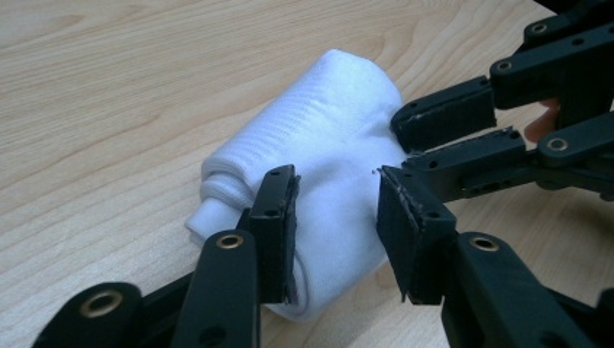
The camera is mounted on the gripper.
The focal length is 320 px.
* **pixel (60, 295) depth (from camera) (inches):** 4.2
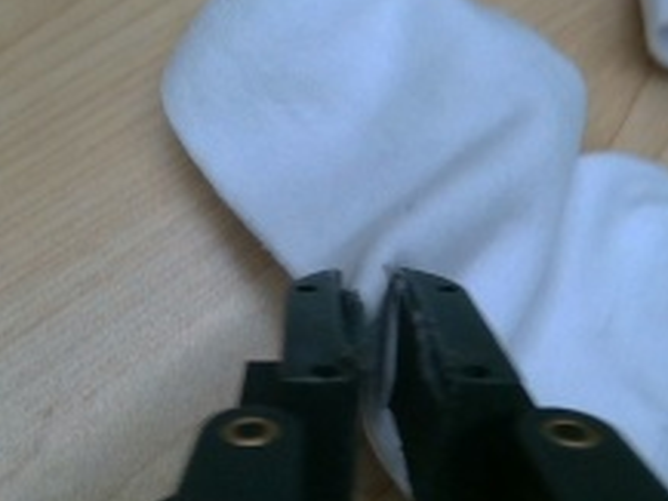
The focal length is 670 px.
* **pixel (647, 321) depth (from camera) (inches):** 4.8
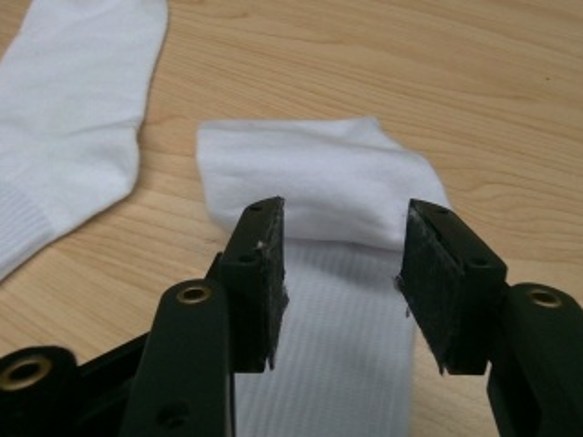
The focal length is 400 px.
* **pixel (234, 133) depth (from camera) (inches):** 5.8
